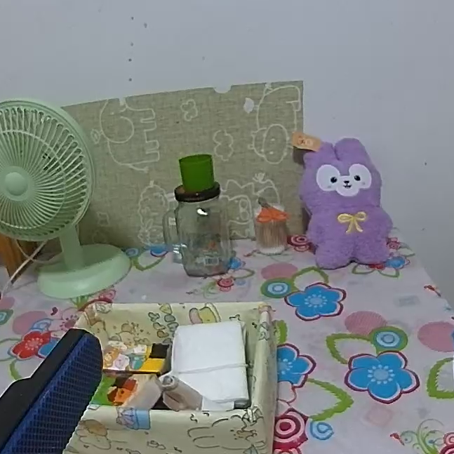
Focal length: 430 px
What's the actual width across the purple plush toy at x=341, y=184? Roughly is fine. 12 cm
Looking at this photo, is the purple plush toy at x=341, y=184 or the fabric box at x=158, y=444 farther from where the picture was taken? The purple plush toy
